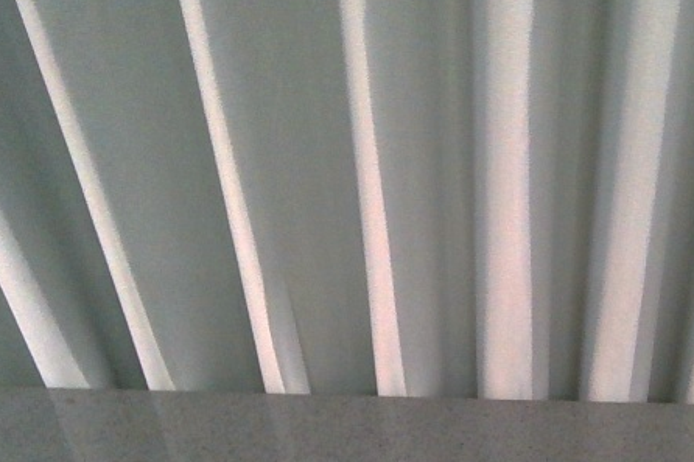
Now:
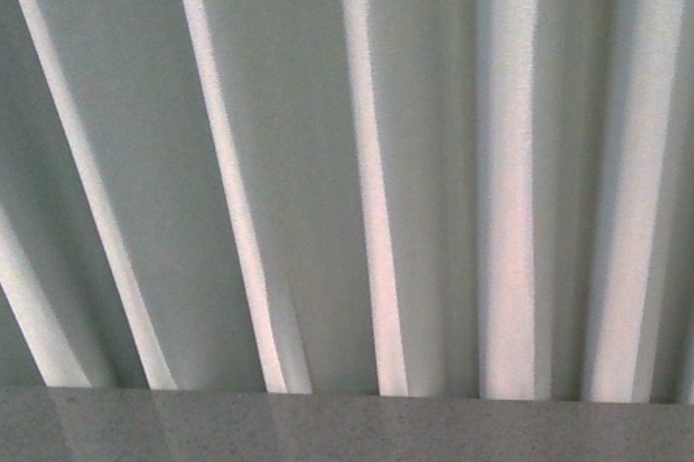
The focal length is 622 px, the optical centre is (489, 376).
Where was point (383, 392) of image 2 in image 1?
[381, 393]
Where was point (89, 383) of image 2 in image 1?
[87, 384]
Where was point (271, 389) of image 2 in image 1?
[269, 390]
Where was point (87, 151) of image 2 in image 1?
[85, 153]
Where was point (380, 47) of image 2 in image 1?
[376, 48]
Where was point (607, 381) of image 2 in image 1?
[605, 381]
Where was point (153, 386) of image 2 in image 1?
[151, 387]
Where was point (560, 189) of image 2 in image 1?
[557, 188]
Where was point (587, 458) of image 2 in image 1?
[585, 457]
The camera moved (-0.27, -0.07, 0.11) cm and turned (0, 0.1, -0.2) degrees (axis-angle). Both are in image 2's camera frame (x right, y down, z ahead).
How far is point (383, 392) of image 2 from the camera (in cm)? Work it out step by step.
Same point in image 1: (381, 393)
Lens distortion: small
With the camera's turn undone = (381, 393) rotated by (0, -0.1, 0.2) degrees = (380, 393)
Disparity in x = 380 − 383 = -3 px, too small to triangulate
Estimated depth ≈ 68.4 cm
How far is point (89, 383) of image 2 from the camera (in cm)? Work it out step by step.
Same point in image 1: (87, 384)
Lens distortion: small
With the camera's turn undone = (87, 384) rotated by (0, -0.1, 0.2) degrees = (85, 383)
Disparity in x = 85 − 89 = -4 px, too small to triangulate
Estimated depth ≈ 70.3 cm
